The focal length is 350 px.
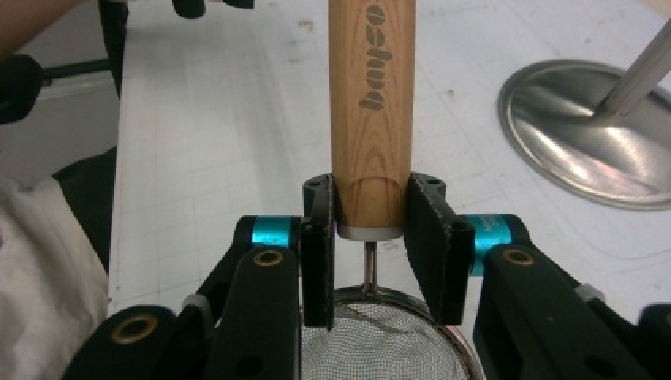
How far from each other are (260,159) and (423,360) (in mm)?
184

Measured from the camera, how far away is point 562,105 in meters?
0.256

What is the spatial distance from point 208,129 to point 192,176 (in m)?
0.044

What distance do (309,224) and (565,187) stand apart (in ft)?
0.727

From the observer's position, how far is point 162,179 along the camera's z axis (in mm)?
236

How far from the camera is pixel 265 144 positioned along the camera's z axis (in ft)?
0.823

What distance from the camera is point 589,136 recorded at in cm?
23.9

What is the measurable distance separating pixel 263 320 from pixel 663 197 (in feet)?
0.908

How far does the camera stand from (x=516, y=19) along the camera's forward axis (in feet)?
1.099

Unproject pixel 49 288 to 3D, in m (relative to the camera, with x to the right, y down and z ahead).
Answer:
(-0.231, 0.081, 0.276)

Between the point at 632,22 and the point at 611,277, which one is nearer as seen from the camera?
the point at 611,277

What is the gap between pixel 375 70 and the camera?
0.262 ft

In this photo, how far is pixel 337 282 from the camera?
195 mm

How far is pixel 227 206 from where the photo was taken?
223mm

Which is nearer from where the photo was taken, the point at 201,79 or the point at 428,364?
the point at 428,364

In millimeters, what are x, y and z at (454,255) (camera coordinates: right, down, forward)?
(24, 13, 69)

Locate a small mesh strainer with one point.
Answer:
(388, 349)
